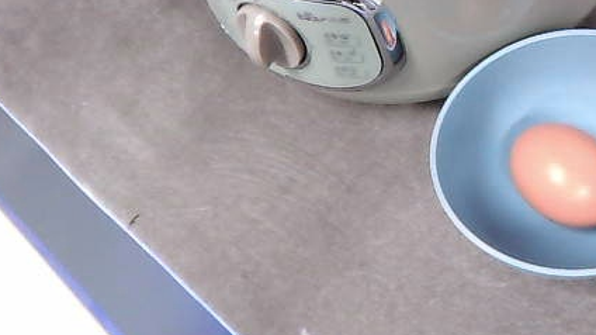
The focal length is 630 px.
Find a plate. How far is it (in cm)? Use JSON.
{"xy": [487, 158], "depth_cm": 33.3}
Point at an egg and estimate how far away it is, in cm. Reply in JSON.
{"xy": [567, 176], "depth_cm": 29.8}
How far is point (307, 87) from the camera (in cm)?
40.4
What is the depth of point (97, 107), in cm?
45.0
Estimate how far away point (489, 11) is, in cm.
29.3
